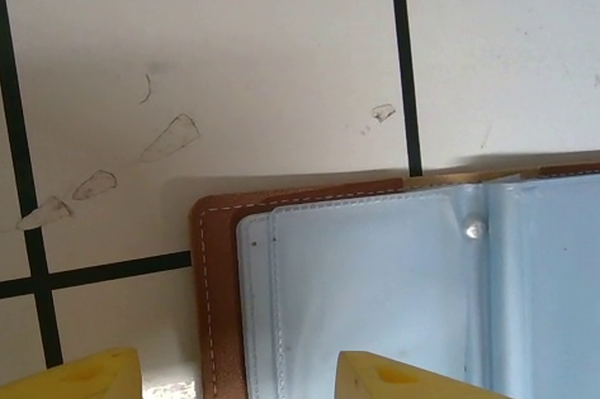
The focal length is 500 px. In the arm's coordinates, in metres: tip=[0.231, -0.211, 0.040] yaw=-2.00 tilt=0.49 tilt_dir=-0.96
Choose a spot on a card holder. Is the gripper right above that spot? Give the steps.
Card holder: pixel (398, 327)
Where the gripper would land: (205, 326)
Error right in the picture ~ 0.050 m
Error up in the picture ~ -0.002 m
Picture right, in the arm's axes = (cos(yaw), sin(yaw)) = (cos(-2.00), sin(-2.00)) = (-0.416, -0.909)
Picture up, in the arm's axes = (-sin(yaw), cos(yaw)) = (0.909, -0.416)
Move = error right * picture right + error up * picture up = 0.050 * (-0.416, -0.909) + (-0.002) * (0.909, -0.416) = (-0.023, -0.045) m
Target = tip + move = (0.231, -0.211) + (-0.023, -0.045) = (0.208, -0.256) m
Distance to move = sqrt((-0.023)**2 + (-0.045)**2) = 0.051 m
Lined up (within 0.02 m)? 0.051 >= 0.02, so no
